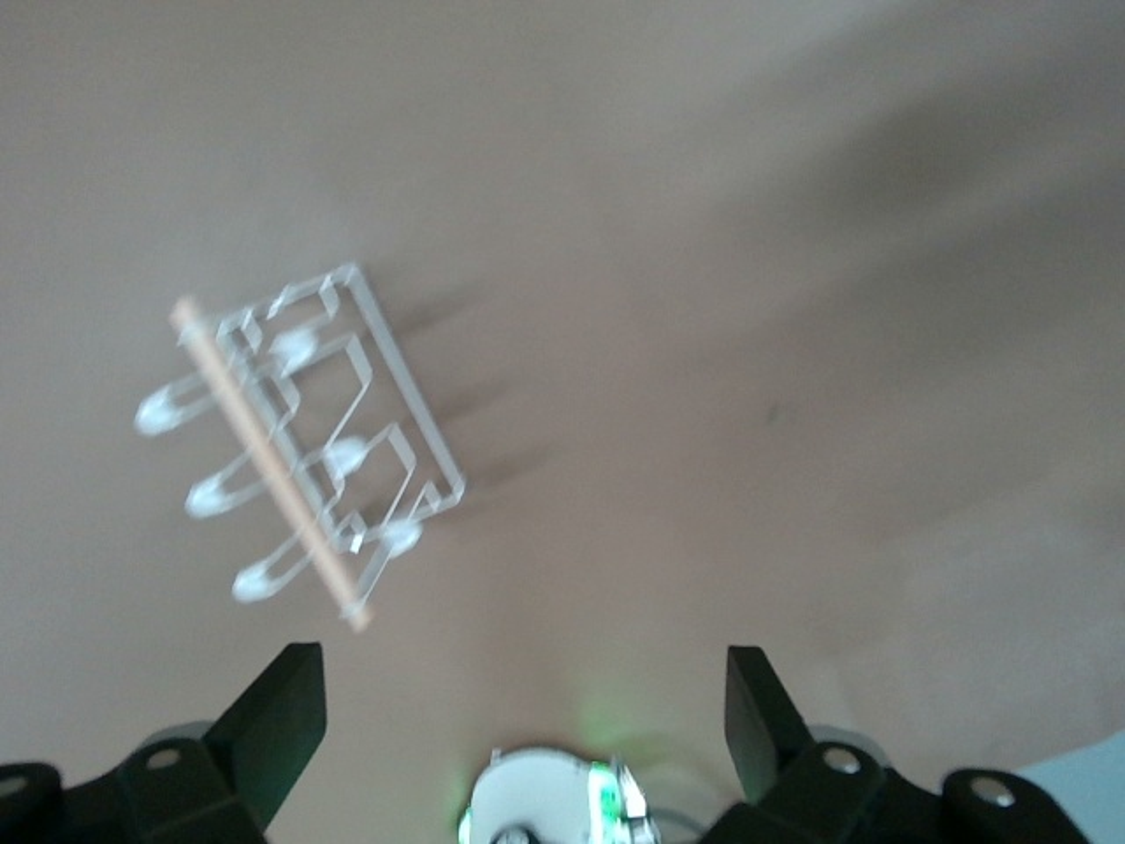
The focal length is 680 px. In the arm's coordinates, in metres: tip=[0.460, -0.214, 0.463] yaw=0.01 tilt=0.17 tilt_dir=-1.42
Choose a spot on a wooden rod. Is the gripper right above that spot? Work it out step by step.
Wooden rod: at (201, 343)
Where the gripper would land: (543, 366)
Offset right in the image ≈ -0.213 m
Offset up in the image ≈ 0.050 m
Image right, in the arm's axes = (cos(yaw), sin(yaw)) = (cos(0.01), sin(0.01)) = (1.000, 0.010)
Image up, in the arm's axes = (-sin(yaw), cos(yaw)) = (-0.010, 1.000)
Move = offset right × image right + offset up × image up = -0.213 × (1.000, 0.010) + 0.050 × (-0.010, 1.000) = (-0.213, 0.048) m
New position = tip + move = (0.460, -0.214) + (-0.213, 0.048) = (0.247, -0.166) m
Distance to move = √((-0.213)² + 0.048²) = 0.218 m
Lined up (within 0.02 m)? 0.218 ≥ 0.02, so no
